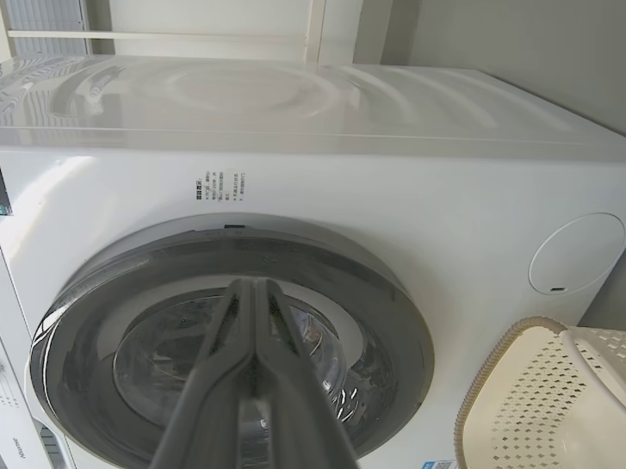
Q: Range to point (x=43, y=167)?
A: roughly 332 mm
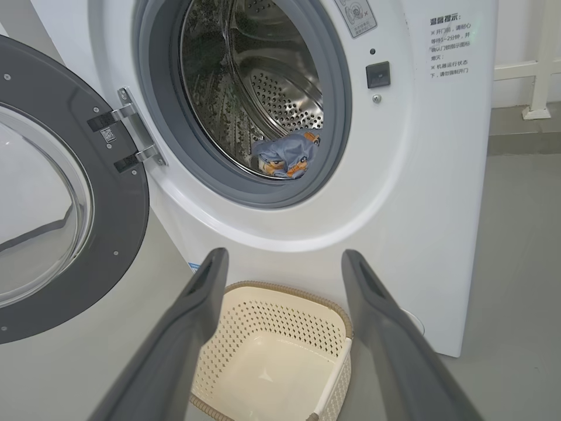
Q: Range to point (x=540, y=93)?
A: roughly 795 mm
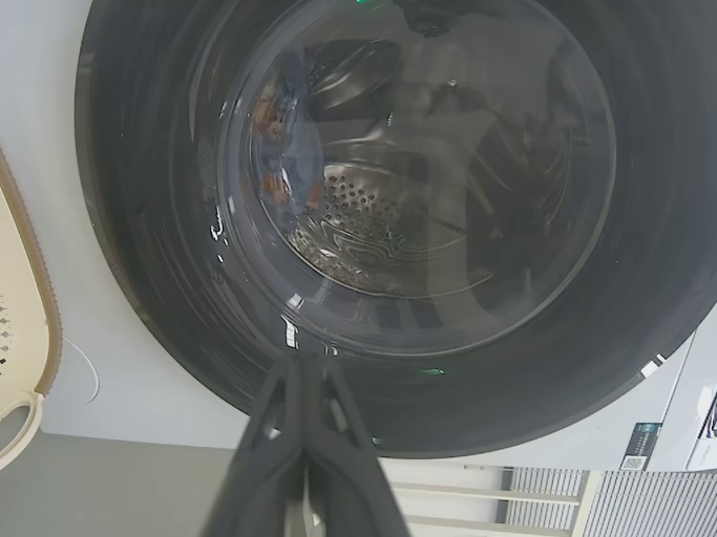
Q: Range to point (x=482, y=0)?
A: roughly 337 mm
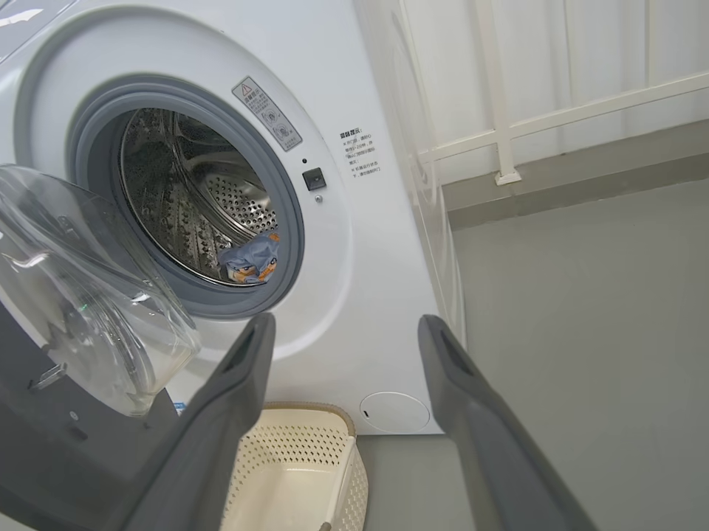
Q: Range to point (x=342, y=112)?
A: roughly 332 mm
